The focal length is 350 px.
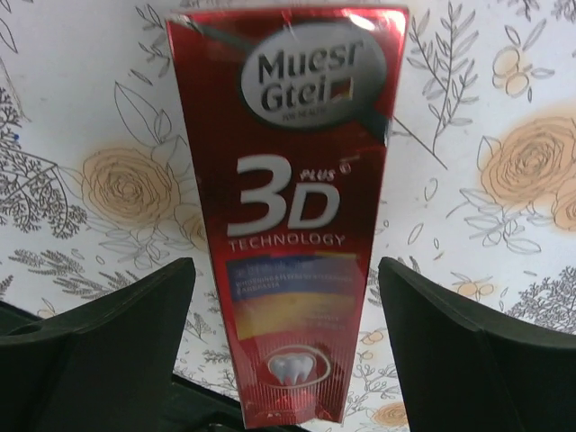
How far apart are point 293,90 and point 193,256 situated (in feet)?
0.355

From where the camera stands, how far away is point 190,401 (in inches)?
10.11

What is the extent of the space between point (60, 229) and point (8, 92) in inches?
2.41

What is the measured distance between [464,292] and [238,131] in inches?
6.43

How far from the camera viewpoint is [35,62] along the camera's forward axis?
0.391 ft

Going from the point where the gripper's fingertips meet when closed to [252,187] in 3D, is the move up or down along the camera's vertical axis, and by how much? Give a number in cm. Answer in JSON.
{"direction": "up", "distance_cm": 2.9}

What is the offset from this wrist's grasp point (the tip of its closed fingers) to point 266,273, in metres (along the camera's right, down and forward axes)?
(-0.006, 0.000, -0.023)

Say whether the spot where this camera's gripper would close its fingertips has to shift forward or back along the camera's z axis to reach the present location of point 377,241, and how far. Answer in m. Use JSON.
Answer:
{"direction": "forward", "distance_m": 0.022}

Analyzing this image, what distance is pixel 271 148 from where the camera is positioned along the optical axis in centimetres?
9.8

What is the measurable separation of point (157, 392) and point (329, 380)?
3.52 inches

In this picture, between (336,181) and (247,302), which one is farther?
(247,302)

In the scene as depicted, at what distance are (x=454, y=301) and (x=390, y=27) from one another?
71 millimetres

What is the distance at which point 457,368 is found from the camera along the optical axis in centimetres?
7.8

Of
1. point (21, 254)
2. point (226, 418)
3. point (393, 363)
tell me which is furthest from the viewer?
point (226, 418)

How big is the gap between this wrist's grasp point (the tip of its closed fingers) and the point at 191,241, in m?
0.049

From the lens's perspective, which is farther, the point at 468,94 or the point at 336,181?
the point at 468,94

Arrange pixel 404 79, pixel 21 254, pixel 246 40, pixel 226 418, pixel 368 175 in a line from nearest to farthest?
pixel 246 40
pixel 368 175
pixel 404 79
pixel 21 254
pixel 226 418

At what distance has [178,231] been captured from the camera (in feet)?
0.537

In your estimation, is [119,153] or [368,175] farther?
[119,153]

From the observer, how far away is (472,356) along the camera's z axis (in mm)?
72

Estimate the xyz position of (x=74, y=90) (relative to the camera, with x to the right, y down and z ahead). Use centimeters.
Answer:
(-7.7, -4.6, 12.5)

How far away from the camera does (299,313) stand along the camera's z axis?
0.140m

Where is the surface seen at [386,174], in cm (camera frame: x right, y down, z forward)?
(4.2, -1.9, 14.9)

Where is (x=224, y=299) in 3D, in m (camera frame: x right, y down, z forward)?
(-0.024, 0.030, 0.132)

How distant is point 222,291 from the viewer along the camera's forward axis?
12.9cm

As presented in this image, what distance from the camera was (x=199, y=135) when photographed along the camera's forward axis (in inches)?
3.70

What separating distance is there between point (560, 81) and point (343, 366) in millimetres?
145
